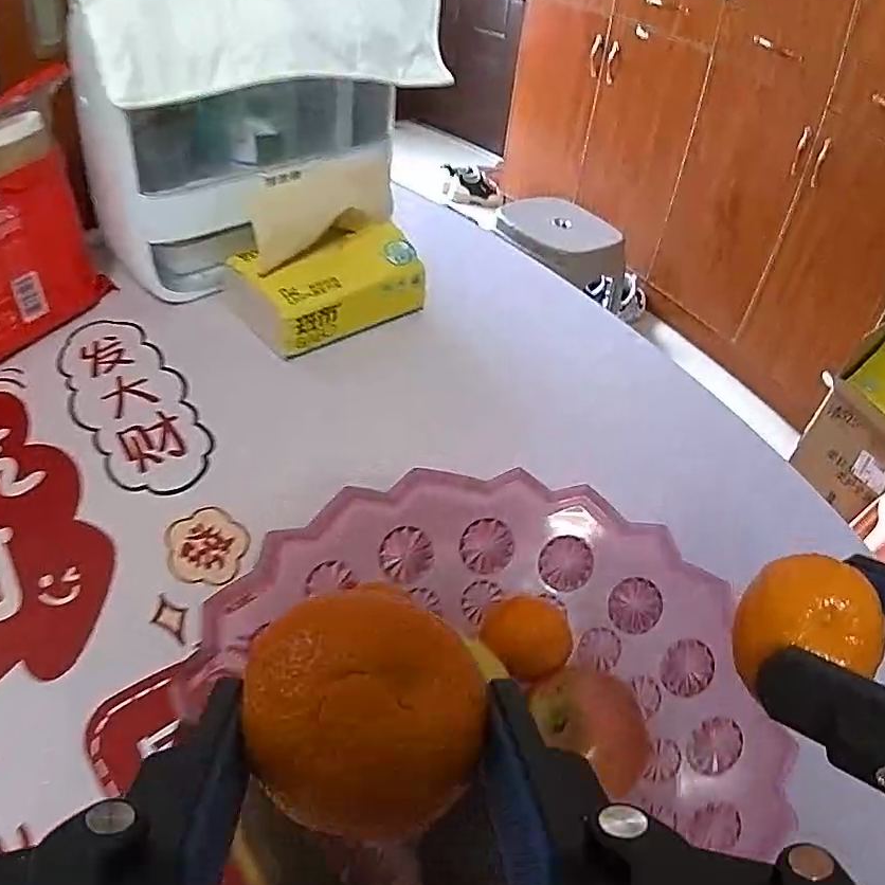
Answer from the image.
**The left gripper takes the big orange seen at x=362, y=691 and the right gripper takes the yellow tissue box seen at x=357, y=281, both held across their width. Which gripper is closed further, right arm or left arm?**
left arm

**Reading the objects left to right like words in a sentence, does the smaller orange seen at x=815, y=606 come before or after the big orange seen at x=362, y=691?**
after

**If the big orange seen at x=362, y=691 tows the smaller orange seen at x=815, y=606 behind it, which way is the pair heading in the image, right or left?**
left

